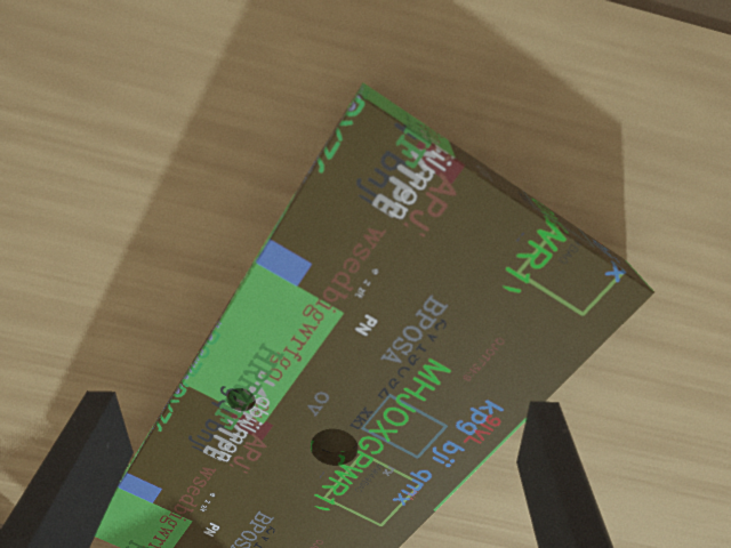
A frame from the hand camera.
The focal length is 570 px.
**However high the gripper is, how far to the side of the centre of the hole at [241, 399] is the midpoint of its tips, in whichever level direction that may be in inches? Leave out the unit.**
1.4

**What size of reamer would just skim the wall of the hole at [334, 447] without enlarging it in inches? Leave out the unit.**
0.6

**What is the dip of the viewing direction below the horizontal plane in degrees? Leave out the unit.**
64

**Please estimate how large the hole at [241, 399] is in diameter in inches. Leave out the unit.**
0.3

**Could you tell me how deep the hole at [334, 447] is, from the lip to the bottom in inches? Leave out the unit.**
0.2

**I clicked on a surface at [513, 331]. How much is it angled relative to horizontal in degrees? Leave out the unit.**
0

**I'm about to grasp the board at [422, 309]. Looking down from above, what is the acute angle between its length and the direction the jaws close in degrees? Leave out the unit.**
58

